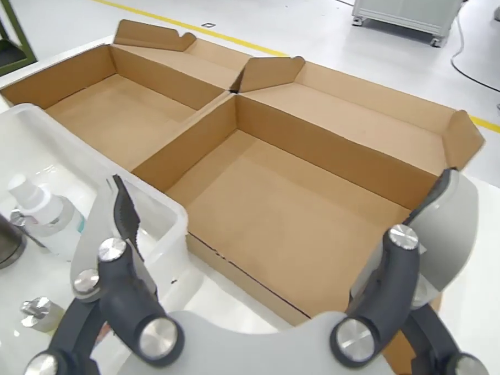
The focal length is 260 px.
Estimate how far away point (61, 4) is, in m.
2.696
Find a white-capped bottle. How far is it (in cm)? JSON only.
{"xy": [54, 220], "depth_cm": 21.8}
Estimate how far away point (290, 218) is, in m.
0.334
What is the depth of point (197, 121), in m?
0.359
